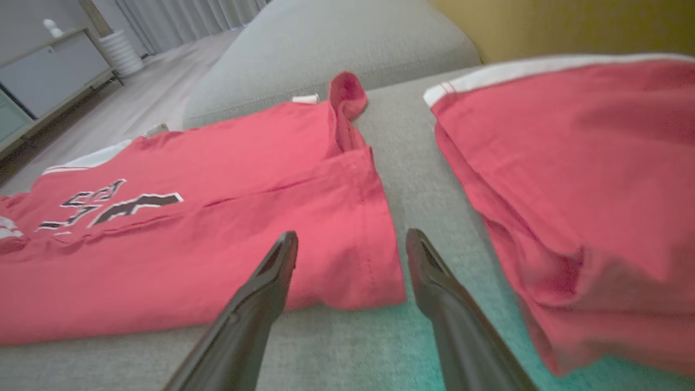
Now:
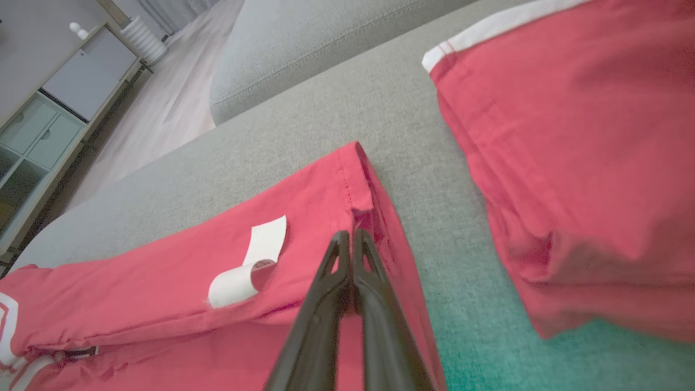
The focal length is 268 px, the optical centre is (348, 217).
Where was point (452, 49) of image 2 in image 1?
[453, 89]
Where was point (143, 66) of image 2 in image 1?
[114, 77]
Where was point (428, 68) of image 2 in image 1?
[429, 103]
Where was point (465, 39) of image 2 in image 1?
[466, 83]
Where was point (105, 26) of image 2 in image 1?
[84, 31]
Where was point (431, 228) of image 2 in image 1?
hidden
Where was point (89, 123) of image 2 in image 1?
[37, 120]
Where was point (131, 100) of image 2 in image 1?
[92, 107]
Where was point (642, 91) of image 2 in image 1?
[634, 138]
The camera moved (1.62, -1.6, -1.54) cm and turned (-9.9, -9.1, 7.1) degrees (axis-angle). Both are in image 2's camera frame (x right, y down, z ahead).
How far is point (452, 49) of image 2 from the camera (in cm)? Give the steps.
Same point in image 1: (453, 89)
Lens distortion: small
Corrected for the turn = (453, 89) rotated by (9.9, 9.1, -7.1) degrees = (498, -6)
Shift in y = -6 - 49 = -55 px
Pixels from centre = -6 - 217 = -223 px
Depth = (focal length * move down - pixels from centre * move ahead) / shift = (268 * (-1.6) - (-223) * (-1.54)) / (-55) = (-428.8 - 343.42) / (-55) = -772.22 / (-55) = 14.0 cm
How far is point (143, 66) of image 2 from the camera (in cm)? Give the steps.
Same point in image 1: (114, 77)
Lens distortion: too large to triangulate
Depth by eye ≈ 252.0 cm
